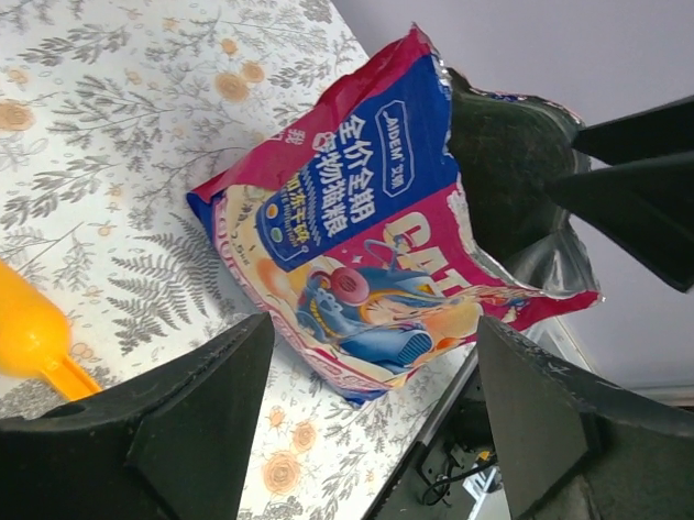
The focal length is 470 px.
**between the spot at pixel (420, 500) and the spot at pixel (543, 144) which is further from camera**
spot at pixel (420, 500)

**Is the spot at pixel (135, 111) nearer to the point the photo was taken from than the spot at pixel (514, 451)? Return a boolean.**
false

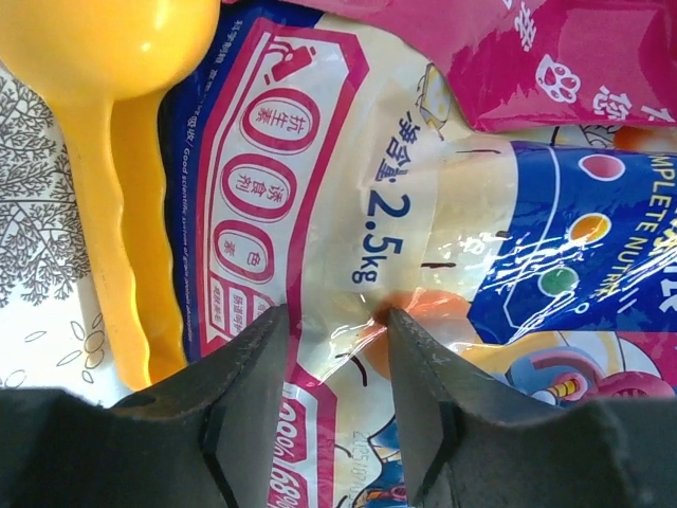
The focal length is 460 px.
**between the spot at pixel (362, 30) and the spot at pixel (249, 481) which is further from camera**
spot at pixel (362, 30)

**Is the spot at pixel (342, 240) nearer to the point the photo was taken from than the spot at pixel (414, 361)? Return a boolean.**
false

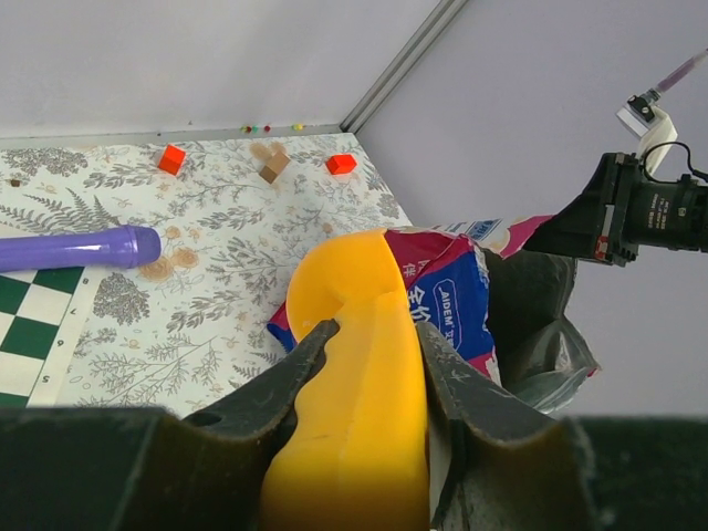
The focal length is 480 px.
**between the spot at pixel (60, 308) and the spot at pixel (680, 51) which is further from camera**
spot at pixel (680, 51)

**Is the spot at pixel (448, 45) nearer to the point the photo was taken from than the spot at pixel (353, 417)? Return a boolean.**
false

